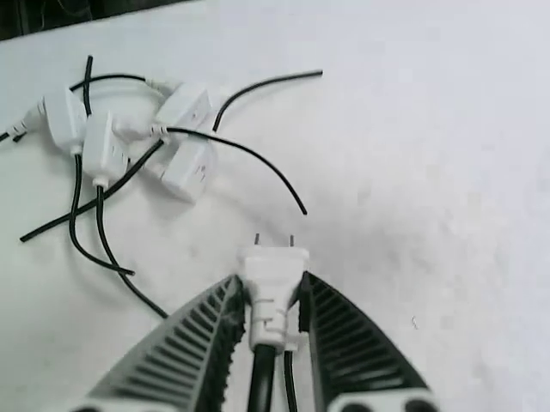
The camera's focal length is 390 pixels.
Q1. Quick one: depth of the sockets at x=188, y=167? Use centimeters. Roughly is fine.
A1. 27 cm.

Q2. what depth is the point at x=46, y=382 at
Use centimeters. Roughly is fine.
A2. 25 cm.

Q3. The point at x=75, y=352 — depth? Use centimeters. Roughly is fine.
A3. 26 cm.

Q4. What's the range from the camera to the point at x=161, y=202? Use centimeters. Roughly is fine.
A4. 29 cm.

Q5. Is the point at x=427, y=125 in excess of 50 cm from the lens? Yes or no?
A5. No.

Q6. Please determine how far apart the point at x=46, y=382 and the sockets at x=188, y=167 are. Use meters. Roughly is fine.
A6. 0.17 m.

